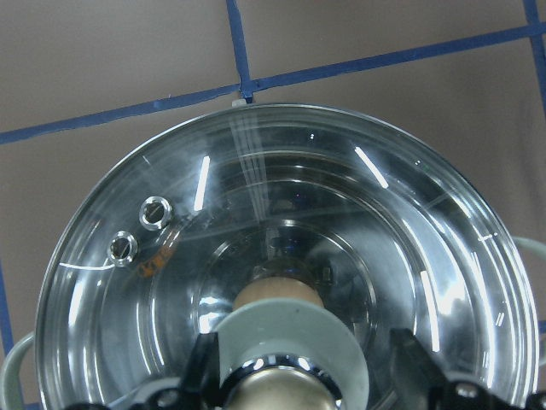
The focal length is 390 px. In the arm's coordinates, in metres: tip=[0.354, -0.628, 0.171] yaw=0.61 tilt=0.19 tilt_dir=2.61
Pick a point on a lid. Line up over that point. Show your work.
Lid: pixel (260, 196)
Where the gripper would land: (304, 350)
Offset right in the picture ≈ -0.025 m
Offset up in the picture ≈ 0.070 m
Picture right, in the arm's axes = (cos(yaw), sin(yaw)) = (cos(0.61), sin(0.61)) = (0.820, 0.573)
Picture up, in the arm's axes = (-sin(yaw), cos(yaw)) = (-0.573, 0.820)
Move = offset right × picture right + offset up × picture up = -0.025 × (0.820, 0.573) + 0.070 × (-0.573, 0.820) = (-0.061, 0.043) m
Target = tip + move = (0.354, -0.628) + (-0.061, 0.043) = (0.293, -0.585) m
Length of the move = √((-0.061)² + 0.043²) = 0.075 m
Lined up before moving (within 0.02 m)? 0.075 ≥ 0.02, so no
